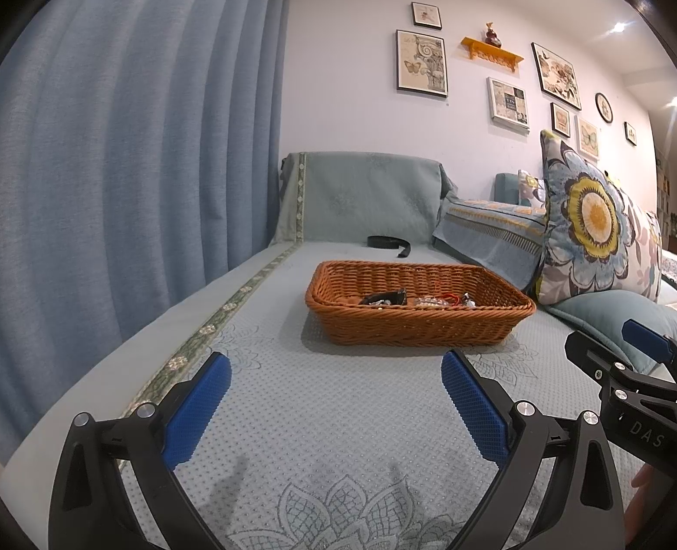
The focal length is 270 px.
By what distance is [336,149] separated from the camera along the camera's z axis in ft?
4.30

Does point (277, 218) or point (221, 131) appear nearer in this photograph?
point (221, 131)

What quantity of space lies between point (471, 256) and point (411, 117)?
90.8 cm

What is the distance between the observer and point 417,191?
119.3 centimetres

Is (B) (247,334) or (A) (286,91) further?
(A) (286,91)

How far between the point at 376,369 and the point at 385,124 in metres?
1.37

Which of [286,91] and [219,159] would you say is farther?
[286,91]

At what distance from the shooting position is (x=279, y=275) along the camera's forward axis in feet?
1.95

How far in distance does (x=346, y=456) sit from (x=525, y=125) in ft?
6.19

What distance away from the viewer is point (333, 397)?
222 millimetres

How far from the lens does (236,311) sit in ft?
1.32

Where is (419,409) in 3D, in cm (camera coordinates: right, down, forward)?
(7.1, 11.6, 20.3)

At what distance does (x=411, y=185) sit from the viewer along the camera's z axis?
1.19 metres

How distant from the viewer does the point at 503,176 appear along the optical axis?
124.4 cm

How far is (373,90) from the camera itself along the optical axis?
121.0 centimetres

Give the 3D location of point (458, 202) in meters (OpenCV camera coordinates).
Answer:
(0.541, -0.330, 1.096)

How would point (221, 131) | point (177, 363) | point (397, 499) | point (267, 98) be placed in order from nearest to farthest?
point (397, 499), point (177, 363), point (221, 131), point (267, 98)

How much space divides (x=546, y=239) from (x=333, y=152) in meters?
1.04

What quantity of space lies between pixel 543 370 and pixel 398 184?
3.620 feet

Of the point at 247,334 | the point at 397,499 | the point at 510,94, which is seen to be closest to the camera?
the point at 397,499

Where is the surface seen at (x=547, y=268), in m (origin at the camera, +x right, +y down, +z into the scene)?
(0.428, -0.016, 0.424)

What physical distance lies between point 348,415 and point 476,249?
2.558 feet

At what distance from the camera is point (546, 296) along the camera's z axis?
423mm
